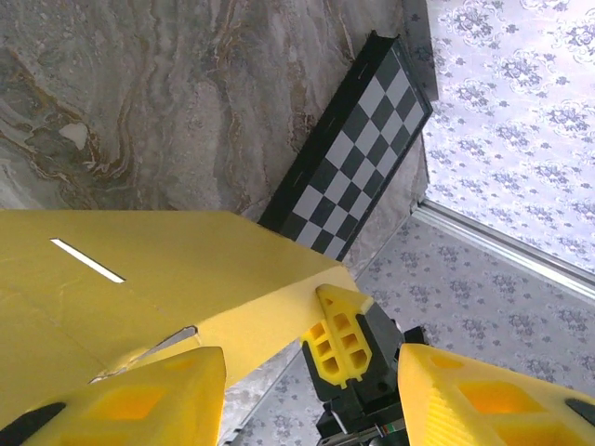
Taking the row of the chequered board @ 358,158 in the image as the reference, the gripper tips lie below it.
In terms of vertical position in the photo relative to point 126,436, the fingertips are further up.
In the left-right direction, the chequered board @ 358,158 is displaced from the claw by 72 mm to the right.
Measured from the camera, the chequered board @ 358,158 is 509 mm away.
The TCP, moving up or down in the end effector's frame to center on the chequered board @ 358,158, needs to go 66 mm down.
